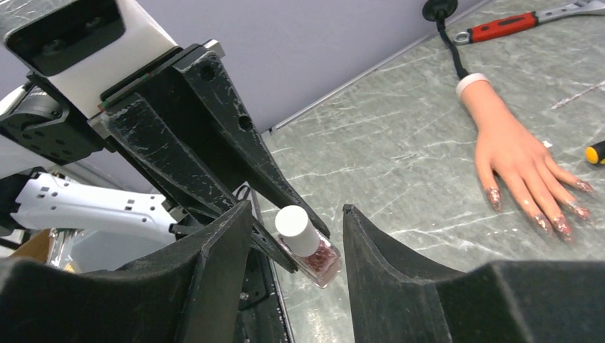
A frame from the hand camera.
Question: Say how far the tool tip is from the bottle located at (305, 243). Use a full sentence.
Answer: Measured from the fingertips, the bottle located at (305, 243) is 1.7 centimeters away.

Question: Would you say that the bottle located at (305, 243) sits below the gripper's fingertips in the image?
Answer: Yes.

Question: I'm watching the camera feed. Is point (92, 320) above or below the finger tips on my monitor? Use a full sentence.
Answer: In the image, point (92, 320) is below the finger tips.

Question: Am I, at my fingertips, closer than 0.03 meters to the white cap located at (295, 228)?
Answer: Yes.

